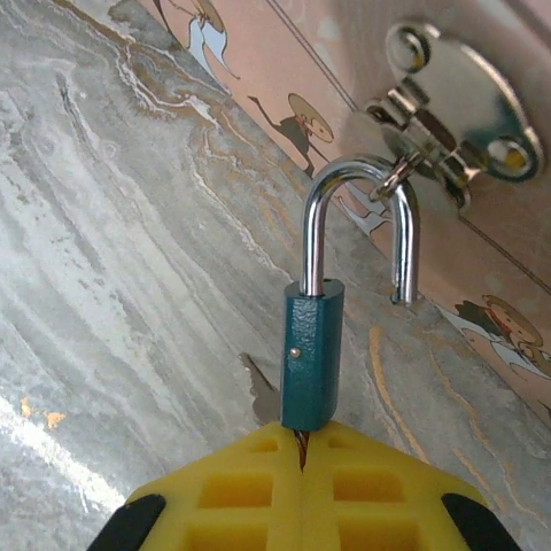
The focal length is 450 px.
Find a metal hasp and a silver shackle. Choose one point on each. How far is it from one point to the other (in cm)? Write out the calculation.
Metal hasp: at (452, 111), depth ≈ 5.6 cm
Silver shackle: at (358, 167), depth ≈ 7.5 cm
Difference across the image ≈ 1.0 cm
Depth difference = 7.5 - 5.6 = 1.9 cm
Total distance = √(difference across the image² + depth difference²) = √(1.0² + 1.9²) = 2.1 cm
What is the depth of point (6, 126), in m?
0.119
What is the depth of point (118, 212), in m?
0.120
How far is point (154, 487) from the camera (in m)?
0.067
